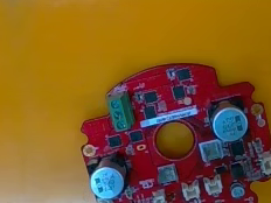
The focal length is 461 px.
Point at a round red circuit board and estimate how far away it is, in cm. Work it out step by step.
Location: (176, 148)
Edges: (90, 174), (269, 130)
Apparent span = sqrt((269 - 90)^2 + (174 - 130)^2) = 184 px
Actual span ≈ 8.8 cm
Depth = focal length * actual span / apparent span = 461 * 8.8 / 184 = 22.0 cm
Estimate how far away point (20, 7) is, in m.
0.210
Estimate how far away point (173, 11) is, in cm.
21.2
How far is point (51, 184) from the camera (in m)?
0.240
